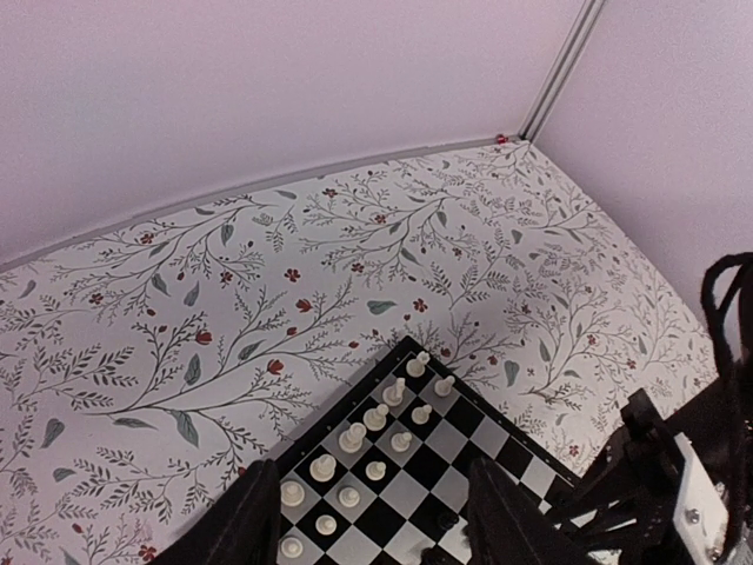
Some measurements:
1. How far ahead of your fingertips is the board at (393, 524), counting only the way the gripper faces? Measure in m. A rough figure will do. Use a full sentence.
In the pointing direction, the distance still to close between the jaws and the board at (393, 524) is 0.10 m.
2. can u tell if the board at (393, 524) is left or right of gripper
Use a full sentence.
Relative to the gripper, the board at (393, 524) is on the right.
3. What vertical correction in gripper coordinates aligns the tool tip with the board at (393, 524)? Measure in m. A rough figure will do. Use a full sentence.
The up/down offset of the board at (393, 524) from the tool axis, in the gripper frame, is 0.21 m down.
